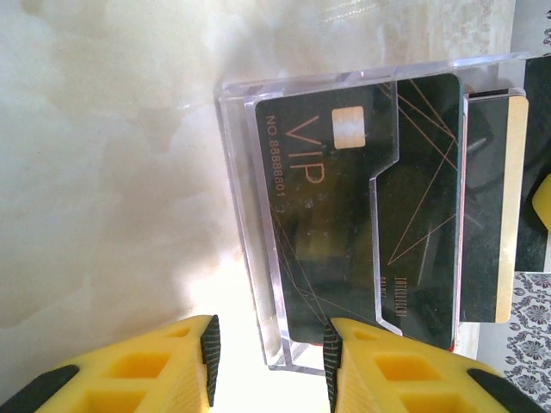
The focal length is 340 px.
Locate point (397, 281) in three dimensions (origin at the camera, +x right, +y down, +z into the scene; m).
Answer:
(0.038, 0.021, 0.100)

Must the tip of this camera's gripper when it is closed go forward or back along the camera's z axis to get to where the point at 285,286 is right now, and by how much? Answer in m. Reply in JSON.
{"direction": "forward", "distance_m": 0.019}

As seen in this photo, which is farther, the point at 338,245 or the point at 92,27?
the point at 338,245

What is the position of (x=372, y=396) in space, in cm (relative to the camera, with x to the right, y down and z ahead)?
(1.7, 3.1, 5.5)

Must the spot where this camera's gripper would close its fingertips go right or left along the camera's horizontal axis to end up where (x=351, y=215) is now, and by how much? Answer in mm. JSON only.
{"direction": "right", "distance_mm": 23}

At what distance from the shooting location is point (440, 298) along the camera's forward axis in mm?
98

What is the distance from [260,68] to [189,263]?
0.07m

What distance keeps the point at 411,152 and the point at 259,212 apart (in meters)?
0.05

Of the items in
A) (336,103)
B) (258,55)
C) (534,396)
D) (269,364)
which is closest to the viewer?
(336,103)

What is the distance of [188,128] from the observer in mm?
94

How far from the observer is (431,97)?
83 mm

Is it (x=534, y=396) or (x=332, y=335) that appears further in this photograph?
(x=534, y=396)

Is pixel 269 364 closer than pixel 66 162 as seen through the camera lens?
No

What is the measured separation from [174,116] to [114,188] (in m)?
0.03

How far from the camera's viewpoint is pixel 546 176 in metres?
0.13

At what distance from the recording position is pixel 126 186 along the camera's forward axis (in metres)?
0.08

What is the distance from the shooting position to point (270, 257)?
0.11 m

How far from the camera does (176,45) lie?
8.8cm

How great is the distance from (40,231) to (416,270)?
0.10 metres

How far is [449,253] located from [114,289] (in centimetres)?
8.9

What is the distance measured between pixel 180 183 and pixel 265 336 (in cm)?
7.0

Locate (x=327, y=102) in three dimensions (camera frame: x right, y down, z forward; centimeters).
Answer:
(1.5, -2.8, 8.9)

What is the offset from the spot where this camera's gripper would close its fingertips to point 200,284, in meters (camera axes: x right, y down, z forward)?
(-0.022, -0.011, 0.009)

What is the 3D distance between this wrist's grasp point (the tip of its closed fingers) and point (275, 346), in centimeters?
4.7

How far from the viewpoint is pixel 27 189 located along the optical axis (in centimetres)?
6.7

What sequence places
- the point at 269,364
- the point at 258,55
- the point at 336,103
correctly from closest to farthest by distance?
the point at 336,103 → the point at 258,55 → the point at 269,364

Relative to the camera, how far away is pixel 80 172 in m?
0.07
